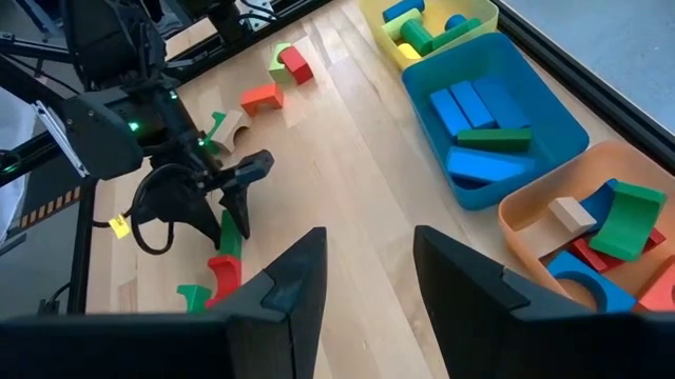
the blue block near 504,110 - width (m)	0.031
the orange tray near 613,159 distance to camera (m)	0.301
